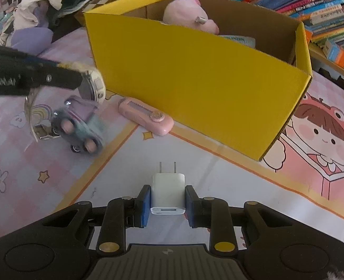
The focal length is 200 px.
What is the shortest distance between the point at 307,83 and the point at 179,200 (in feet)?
0.414

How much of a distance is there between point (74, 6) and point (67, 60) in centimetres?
23.4

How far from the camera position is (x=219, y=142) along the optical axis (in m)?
0.216

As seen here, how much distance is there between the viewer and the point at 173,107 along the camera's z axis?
214 mm

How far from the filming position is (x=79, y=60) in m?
0.322

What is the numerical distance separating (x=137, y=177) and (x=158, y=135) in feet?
0.178

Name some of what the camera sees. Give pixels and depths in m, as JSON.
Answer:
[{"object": "cartoon girl", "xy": [331, 136], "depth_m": 0.233}, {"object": "pink utility knife", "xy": [147, 118], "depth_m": 0.217}, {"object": "white plug-in charger", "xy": [168, 192], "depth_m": 0.134}, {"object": "small toy car", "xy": [81, 126], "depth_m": 0.168}]

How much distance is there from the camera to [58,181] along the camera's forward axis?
0.181 metres

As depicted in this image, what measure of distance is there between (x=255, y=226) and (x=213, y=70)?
126 mm

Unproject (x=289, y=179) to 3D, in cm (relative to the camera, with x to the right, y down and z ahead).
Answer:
(13.2, 4.4, 19.1)

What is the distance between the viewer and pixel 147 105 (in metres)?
0.227

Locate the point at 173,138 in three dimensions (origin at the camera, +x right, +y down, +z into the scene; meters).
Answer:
(0.002, -0.002, 0.219)

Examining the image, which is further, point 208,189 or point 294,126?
point 294,126

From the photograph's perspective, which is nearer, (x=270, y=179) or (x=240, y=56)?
(x=240, y=56)

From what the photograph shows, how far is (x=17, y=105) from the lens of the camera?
0.252 metres

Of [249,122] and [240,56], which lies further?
[249,122]

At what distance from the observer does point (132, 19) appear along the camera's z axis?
154 mm

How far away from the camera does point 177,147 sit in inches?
8.35
